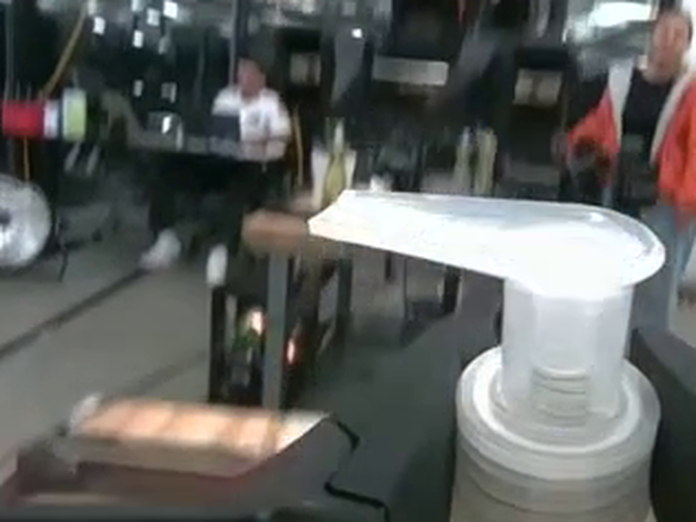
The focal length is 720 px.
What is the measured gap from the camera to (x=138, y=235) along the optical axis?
4.767m

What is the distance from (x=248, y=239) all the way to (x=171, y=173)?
2907 mm

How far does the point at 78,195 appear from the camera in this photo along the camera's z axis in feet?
15.820

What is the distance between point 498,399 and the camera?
0.087 meters

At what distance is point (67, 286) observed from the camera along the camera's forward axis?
4.129m

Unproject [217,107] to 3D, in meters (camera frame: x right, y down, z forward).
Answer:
(-0.747, -0.918, 4.452)

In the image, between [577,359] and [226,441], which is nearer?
[577,359]

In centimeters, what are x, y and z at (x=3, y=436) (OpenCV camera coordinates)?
(-107.5, 55.8, 253.9)

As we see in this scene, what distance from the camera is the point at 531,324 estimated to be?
82mm

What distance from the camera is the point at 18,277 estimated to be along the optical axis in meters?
4.252

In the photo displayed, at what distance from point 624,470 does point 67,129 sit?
4.680 meters

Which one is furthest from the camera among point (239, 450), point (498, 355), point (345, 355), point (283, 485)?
point (345, 355)

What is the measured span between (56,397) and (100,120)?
7.552 feet

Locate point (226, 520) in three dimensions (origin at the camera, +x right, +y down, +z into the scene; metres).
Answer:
(-0.006, 0.013, 0.037)

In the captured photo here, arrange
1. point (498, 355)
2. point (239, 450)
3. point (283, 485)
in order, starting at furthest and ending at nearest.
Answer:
point (239, 450) → point (498, 355) → point (283, 485)

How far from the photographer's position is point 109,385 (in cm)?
294.1

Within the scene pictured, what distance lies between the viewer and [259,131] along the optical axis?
14.017ft

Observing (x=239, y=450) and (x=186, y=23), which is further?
(x=186, y=23)

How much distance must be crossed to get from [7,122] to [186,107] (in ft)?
3.133

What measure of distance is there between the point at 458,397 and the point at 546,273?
0.066 ft

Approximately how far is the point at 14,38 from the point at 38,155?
0.842m

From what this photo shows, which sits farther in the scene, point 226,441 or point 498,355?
point 226,441

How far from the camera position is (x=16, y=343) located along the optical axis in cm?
330.4
